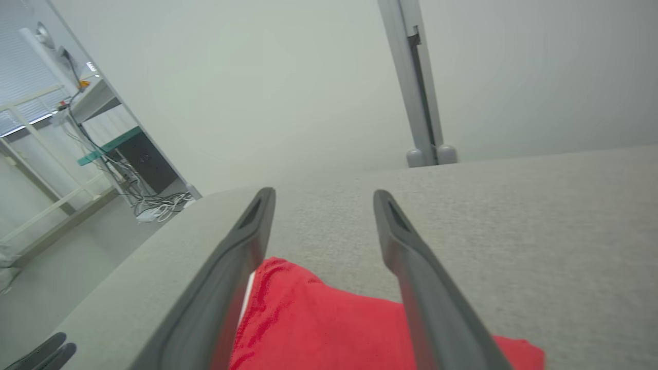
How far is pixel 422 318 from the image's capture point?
0.203 feet

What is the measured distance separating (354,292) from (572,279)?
6.15 inches

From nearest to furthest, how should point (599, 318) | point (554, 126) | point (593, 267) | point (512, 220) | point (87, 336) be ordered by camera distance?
point (599, 318)
point (593, 267)
point (512, 220)
point (87, 336)
point (554, 126)

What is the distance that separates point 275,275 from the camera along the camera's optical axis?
249mm

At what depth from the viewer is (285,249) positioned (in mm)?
295

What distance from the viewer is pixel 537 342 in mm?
144

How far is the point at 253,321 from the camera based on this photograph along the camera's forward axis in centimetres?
21.1

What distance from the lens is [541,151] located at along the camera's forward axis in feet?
1.44

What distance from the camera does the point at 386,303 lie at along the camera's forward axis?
0.626ft

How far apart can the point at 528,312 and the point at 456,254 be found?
63mm

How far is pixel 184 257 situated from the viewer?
0.35 metres

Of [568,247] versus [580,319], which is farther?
[568,247]

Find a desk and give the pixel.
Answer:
(94, 98)

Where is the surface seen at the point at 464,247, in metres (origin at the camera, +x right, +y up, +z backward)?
(0.119, -0.056, -0.217)

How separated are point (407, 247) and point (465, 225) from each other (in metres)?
0.20

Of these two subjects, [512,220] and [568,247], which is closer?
[568,247]

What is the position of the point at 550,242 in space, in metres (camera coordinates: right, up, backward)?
(0.178, -0.047, -0.195)

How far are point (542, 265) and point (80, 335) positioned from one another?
48.7cm

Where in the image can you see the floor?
(62, 257)
